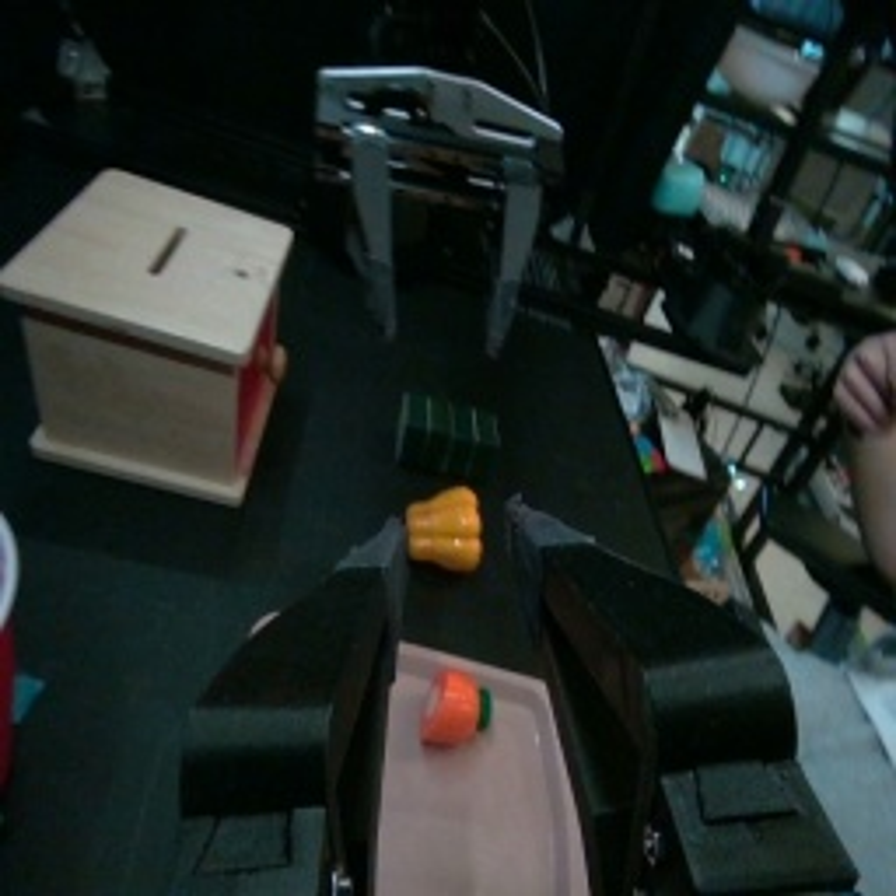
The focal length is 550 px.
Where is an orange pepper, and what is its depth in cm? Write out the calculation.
Location: (456, 708)
Endpoints: (427, 702), (487, 722)
Size in pixels = sqrt((487 - 427)^2 + (722 - 702)^2) = 63 px
True size: about 4.0 cm
Depth = focal length * true size / size in pixels = 550 * 4.0 / 63 = 34.9 cm
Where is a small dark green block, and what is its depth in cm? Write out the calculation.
Location: (439, 428)
Endpoints: (396, 428), (499, 446)
Size in pixels = sqrt((499 - 396)^2 + (446 - 428)^2) = 105 px
True size: about 8.9 cm
Depth = focal length * true size / size in pixels = 550 * 8.9 / 105 = 46.6 cm
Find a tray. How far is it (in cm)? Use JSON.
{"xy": [456, 789], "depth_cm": 33.1}
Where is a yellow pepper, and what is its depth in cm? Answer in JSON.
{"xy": [442, 530], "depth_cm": 40.9}
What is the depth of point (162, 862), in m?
0.270
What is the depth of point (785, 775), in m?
0.073
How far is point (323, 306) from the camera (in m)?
0.591
